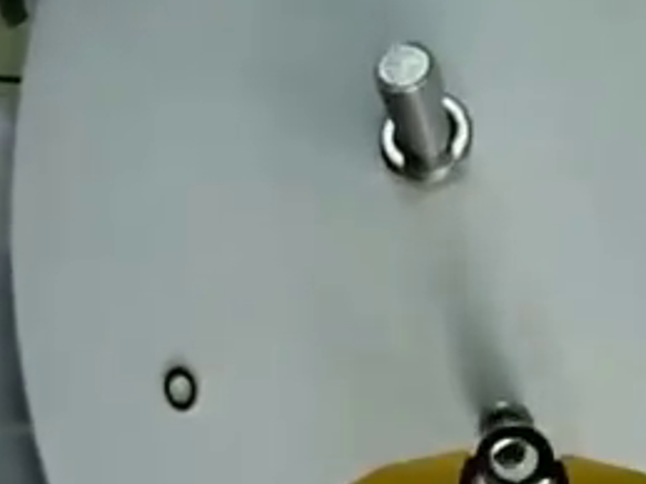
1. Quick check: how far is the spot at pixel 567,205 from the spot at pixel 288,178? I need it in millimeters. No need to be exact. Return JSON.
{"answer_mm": 114}
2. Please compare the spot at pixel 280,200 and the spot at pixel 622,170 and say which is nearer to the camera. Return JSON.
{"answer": "spot at pixel 622,170"}
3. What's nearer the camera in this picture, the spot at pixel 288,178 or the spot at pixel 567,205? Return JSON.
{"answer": "spot at pixel 567,205"}
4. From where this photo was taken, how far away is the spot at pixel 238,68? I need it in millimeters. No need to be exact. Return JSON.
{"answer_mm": 247}
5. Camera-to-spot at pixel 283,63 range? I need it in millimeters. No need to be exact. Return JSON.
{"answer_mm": 239}
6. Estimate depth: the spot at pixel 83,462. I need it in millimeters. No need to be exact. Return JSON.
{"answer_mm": 227}
